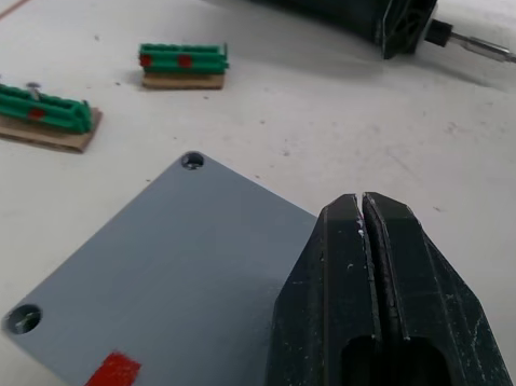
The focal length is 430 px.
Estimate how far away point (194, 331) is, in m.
0.11
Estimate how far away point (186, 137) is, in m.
0.22
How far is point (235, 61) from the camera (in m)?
0.27
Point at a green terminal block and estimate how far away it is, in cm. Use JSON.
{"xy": [30, 106], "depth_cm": 20.0}
